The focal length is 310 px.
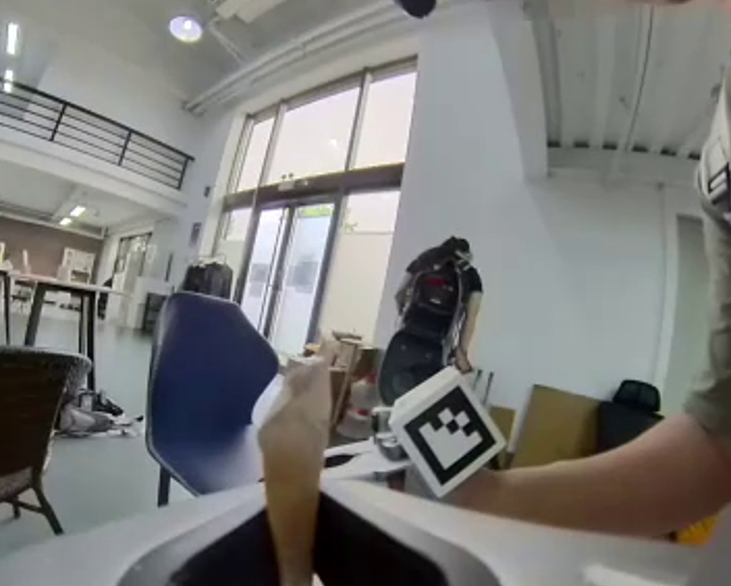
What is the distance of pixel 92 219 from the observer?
5.570m

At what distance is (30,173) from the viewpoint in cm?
327.7

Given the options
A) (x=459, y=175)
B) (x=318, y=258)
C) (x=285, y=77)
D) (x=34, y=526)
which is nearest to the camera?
(x=34, y=526)

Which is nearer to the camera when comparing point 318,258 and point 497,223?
point 497,223

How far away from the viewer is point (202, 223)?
15.267 feet

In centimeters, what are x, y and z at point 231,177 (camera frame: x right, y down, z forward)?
(-222.0, -205.7, 498.0)

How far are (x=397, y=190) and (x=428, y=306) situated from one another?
2.325 meters

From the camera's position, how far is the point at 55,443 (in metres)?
0.886

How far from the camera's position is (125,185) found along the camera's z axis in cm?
420.3

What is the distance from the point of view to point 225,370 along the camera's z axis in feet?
2.711

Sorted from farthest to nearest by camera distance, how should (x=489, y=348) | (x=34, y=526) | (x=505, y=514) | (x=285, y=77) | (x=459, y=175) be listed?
(x=285, y=77) > (x=459, y=175) > (x=489, y=348) > (x=34, y=526) > (x=505, y=514)

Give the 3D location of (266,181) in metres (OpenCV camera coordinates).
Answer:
(-1.494, -1.797, 4.713)

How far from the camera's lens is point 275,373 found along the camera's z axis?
973 mm

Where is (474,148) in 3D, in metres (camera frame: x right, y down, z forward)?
(1.048, -1.352, 2.902)

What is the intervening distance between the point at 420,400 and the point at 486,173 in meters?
3.036

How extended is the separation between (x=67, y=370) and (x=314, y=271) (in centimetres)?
365.0

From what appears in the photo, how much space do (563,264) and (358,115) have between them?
10.238 feet

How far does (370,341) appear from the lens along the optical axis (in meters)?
3.307

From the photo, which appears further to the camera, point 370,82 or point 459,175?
point 370,82

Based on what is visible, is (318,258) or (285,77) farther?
(285,77)

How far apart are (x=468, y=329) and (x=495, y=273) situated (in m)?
1.176

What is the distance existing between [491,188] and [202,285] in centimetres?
355.2

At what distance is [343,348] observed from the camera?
270.1 centimetres
